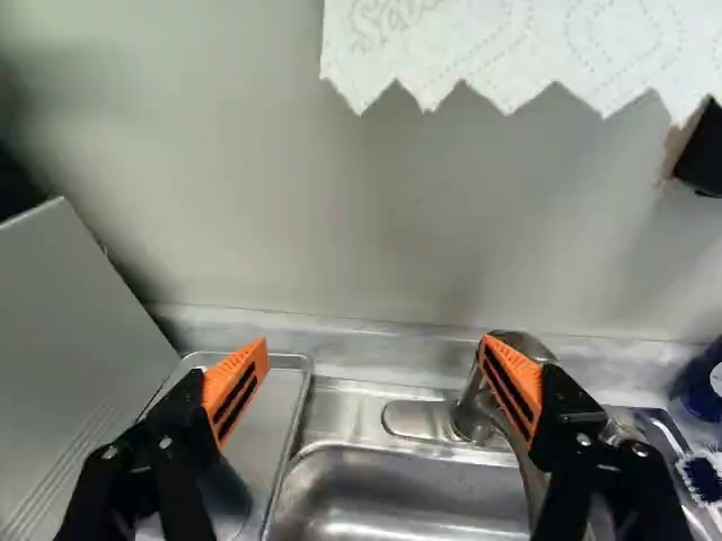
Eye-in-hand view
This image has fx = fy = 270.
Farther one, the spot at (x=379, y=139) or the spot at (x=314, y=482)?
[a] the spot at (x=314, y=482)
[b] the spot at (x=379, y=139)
[a] the spot at (x=314, y=482)

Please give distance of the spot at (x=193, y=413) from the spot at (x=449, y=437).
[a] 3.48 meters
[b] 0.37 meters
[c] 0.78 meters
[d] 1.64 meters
[b] 0.37 meters

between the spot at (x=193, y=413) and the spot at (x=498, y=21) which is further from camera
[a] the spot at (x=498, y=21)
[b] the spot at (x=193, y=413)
[b] the spot at (x=193, y=413)

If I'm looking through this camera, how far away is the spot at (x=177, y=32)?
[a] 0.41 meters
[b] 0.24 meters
[b] 0.24 meters

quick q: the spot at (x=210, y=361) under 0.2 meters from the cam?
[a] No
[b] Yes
[a] No

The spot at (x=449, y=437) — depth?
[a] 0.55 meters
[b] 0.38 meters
[b] 0.38 meters

